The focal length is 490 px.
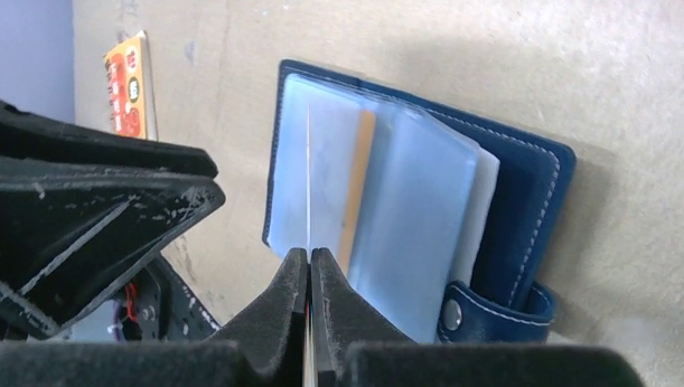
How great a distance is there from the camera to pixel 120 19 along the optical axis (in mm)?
441

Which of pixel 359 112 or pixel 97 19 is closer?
pixel 359 112

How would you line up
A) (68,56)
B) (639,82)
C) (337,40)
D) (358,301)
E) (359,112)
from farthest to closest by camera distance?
1. (68,56)
2. (337,40)
3. (359,112)
4. (639,82)
5. (358,301)

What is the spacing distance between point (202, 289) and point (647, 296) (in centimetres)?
29.8

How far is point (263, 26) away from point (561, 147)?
18.2cm

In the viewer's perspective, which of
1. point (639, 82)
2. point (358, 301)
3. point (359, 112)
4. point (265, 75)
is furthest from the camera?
point (265, 75)

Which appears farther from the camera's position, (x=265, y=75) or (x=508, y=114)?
(x=265, y=75)

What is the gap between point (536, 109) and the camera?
0.512 feet

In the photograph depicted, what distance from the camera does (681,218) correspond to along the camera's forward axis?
0.425 ft

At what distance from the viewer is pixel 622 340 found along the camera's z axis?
0.142 m

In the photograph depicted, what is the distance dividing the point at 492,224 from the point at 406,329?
51 mm

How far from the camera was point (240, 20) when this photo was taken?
0.282 m

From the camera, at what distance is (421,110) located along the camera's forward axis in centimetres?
18.0

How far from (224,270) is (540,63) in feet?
0.800

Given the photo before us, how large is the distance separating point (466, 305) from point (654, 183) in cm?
6.1

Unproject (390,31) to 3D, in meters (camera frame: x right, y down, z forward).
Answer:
(0.019, -0.065, 0.198)

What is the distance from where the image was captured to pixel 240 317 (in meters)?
0.089

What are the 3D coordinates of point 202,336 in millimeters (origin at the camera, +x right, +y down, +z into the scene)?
(-107, 109, 362)

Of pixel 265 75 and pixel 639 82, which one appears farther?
pixel 265 75

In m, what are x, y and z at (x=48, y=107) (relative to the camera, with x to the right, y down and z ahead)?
(-0.387, -0.113, 0.619)

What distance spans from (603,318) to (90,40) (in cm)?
55.5

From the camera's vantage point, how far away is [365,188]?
20.4 cm

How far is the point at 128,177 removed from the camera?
17.0cm
